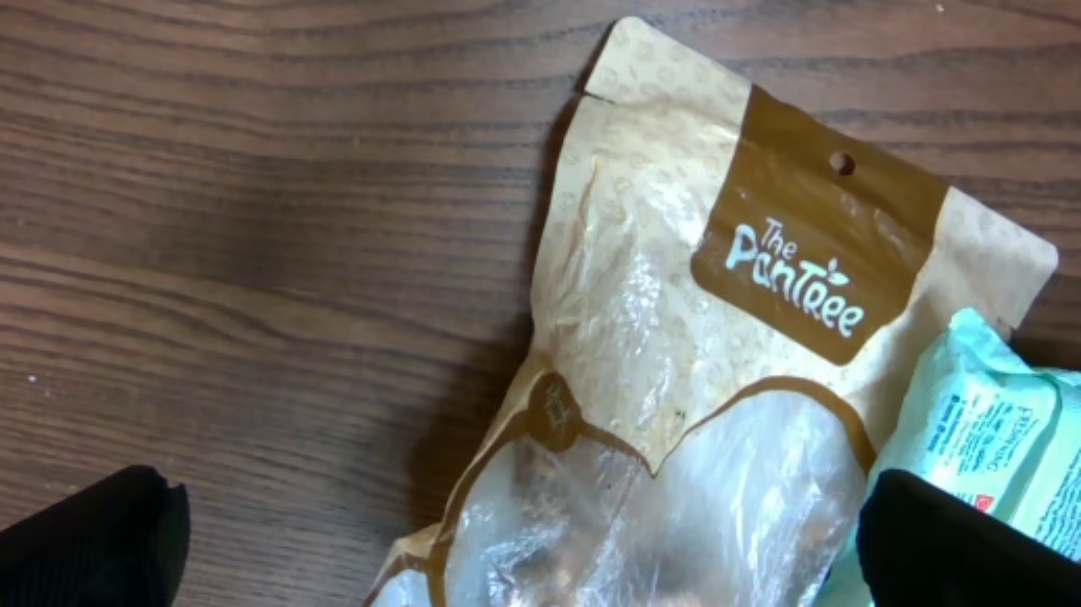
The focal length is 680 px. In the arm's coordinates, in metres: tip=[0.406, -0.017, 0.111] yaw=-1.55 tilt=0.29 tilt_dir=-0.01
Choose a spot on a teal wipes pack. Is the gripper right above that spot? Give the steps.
Teal wipes pack: at (1031, 441)
Where the gripper would land: (493, 315)
Offset right in the image ≈ 0.146 m
Offset up in the image ≈ -0.025 m
Image right, in the arm's axes = (cos(yaw), sin(yaw)) = (cos(-1.55), sin(-1.55)) = (0.021, -1.000)
Image up, in the arm's axes = (-sin(yaw), cos(yaw)) = (1.000, 0.021)
Move = offset right × image right + offset up × image up = 0.146 × (0.021, -1.000) + (-0.025) × (1.000, 0.021) = (-0.022, -0.147) m
New position = tip + move = (0.406, -0.017) + (-0.022, -0.147) = (0.384, -0.164) m
Distance to move = √((-0.022)² + (-0.147)²) = 0.149 m
Lined up (within 0.02 m)? 0.149 ≥ 0.02, so no
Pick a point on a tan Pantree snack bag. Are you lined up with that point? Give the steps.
Tan Pantree snack bag: at (762, 259)
Where the gripper would land: (493, 315)
Offset right in the image ≈ 0.071 m
Offset up in the image ≈ 0.023 m
Image right, in the arm's axes = (cos(yaw), sin(yaw)) = (cos(-1.55), sin(-1.55)) = (0.021, -1.000)
Image up, in the arm's axes = (-sin(yaw), cos(yaw)) = (1.000, 0.021)
Move = offset right × image right + offset up × image up = 0.071 × (0.021, -1.000) + 0.023 × (1.000, 0.021) = (0.024, -0.071) m
New position = tip + move = (0.406, -0.017) + (0.024, -0.071) = (0.430, -0.088) m
Distance to move = √(0.024² + (-0.071)²) = 0.075 m
Lined up (within 0.02 m)? 0.075 ≥ 0.02, so no
